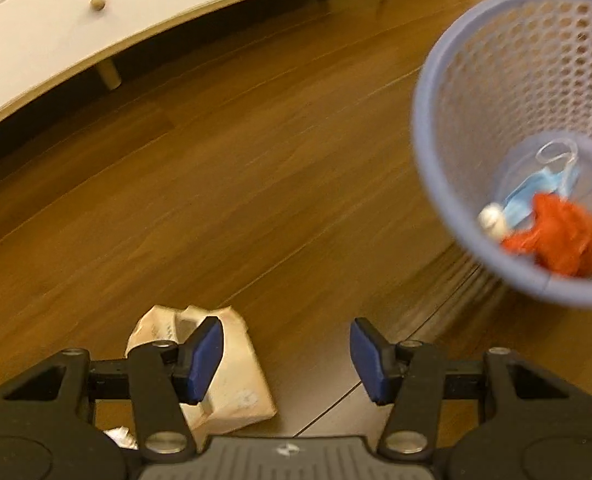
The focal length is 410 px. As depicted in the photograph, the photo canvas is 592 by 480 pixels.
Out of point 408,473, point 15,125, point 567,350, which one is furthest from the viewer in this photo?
point 15,125

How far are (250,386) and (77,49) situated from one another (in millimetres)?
519

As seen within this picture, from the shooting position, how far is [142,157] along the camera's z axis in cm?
53.8

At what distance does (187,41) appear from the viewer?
29.81 inches

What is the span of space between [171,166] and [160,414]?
48.7 centimetres

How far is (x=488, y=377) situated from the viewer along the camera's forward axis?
3.35 inches

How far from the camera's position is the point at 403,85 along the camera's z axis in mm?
604

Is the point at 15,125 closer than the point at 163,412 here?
No

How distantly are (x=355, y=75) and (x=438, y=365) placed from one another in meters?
0.619

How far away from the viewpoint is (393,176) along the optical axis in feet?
1.577

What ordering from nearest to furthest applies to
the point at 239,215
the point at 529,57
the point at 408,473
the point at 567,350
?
the point at 408,473, the point at 529,57, the point at 567,350, the point at 239,215

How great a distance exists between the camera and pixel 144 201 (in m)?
0.483

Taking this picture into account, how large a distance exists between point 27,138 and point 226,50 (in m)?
0.413

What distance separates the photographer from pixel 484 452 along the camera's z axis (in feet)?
0.186

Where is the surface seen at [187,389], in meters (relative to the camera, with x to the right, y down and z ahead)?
(-0.028, 0.039, 0.098)

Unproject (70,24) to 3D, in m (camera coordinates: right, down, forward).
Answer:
(-0.319, -0.303, 0.451)

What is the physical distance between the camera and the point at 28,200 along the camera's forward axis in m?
0.503

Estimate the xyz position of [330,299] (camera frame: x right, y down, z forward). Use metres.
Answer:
(0.032, 0.056, 0.383)

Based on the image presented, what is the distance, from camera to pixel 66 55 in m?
0.475

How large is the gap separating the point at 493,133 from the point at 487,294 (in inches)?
6.23

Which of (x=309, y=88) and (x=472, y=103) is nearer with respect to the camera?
(x=472, y=103)

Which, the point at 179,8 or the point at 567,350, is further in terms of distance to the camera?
the point at 179,8

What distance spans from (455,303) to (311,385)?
15.9 cm
